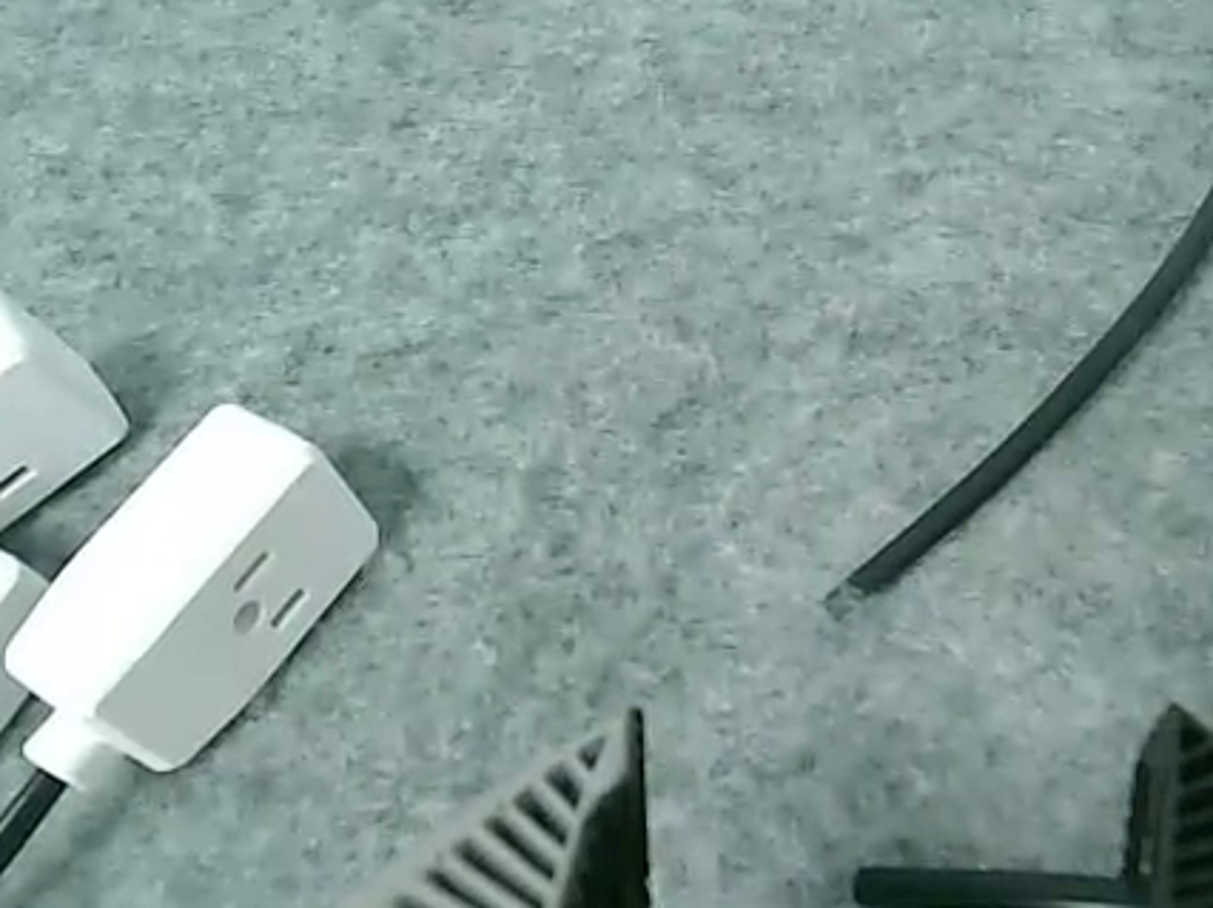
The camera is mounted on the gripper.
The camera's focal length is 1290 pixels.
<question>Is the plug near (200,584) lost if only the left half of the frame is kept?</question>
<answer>no</answer>
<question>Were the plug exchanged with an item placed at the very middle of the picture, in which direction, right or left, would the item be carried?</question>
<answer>left</answer>
